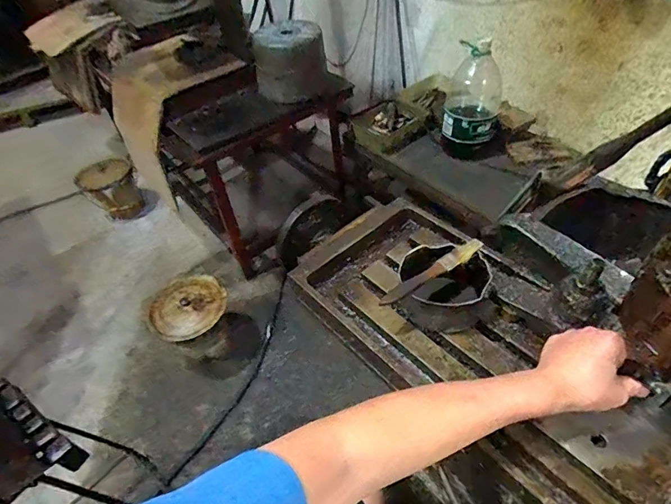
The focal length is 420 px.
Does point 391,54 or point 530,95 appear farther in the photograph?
point 391,54

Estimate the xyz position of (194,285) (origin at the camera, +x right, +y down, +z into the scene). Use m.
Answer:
(-0.475, 0.113, 1.431)

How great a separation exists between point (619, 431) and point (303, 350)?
1.209m

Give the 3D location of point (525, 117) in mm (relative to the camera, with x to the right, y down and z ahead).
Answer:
(697, -491, 1551)

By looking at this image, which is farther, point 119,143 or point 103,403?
point 119,143

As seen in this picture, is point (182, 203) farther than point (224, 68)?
Yes

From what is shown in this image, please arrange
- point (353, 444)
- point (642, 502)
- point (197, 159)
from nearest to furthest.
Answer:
point (353, 444) < point (642, 502) < point (197, 159)

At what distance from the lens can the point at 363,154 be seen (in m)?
1.720

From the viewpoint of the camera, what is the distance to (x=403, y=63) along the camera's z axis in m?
1.983

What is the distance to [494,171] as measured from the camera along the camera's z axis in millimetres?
1555

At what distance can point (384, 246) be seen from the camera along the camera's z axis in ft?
2.232

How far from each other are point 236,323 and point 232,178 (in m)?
0.885

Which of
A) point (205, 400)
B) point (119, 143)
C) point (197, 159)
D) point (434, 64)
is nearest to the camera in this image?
point (197, 159)

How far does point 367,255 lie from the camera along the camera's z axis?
668 mm

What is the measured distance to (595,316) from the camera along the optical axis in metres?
0.436

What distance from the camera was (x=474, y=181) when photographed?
62.57 inches

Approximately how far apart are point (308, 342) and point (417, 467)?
4.029 ft

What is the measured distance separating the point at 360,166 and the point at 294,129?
2.849 feet

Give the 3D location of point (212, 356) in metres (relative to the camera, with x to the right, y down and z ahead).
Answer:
(-0.443, 0.378, 1.528)

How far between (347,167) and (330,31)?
0.754 meters

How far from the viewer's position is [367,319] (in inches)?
22.19

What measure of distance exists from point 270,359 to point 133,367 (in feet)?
1.652

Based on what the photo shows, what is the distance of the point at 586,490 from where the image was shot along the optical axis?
39.8cm
